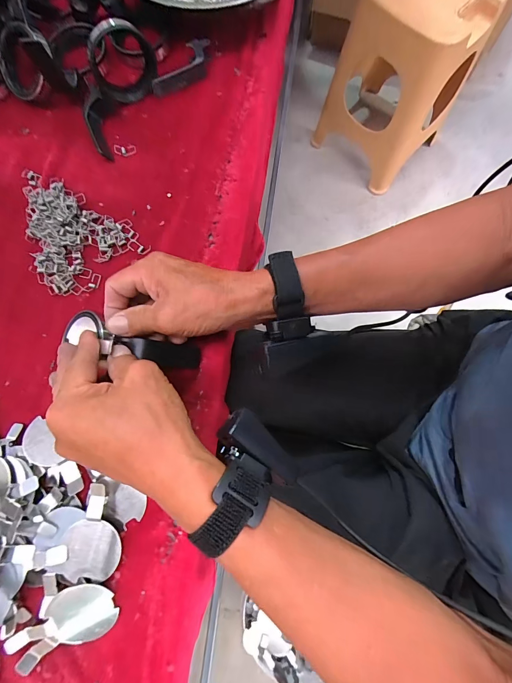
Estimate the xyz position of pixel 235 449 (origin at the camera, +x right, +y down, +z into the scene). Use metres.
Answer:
(-0.016, 0.084, 0.252)

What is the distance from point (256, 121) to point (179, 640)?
542 millimetres

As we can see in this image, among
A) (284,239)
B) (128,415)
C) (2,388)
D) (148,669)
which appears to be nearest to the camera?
(128,415)

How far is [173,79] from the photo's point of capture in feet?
1.307

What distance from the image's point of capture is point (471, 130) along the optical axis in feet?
3.625

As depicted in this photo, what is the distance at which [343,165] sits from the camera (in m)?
1.062

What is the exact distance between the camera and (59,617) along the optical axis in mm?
277

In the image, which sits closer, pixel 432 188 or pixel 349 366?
pixel 349 366

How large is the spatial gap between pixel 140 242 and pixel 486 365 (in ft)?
1.249

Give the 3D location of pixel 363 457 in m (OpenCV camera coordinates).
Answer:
(0.141, 0.152, 0.425)

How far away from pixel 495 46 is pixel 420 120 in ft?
1.326

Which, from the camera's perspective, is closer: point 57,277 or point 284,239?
point 57,277

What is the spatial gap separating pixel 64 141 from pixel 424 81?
0.855 m

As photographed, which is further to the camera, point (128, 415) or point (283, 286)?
point (283, 286)

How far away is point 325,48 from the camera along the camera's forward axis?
40.15 inches

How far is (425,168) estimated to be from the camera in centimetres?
109.1

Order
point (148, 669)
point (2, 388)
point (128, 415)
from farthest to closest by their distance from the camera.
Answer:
point (2, 388) → point (148, 669) → point (128, 415)

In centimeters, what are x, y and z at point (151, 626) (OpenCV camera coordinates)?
(-9.2, 25.0, 28.4)

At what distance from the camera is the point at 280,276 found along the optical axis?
27.8cm

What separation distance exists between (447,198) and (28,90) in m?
1.240

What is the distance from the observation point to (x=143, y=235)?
0.364 meters

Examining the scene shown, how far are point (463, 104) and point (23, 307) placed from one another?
137.4cm

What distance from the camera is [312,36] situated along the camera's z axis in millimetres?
983
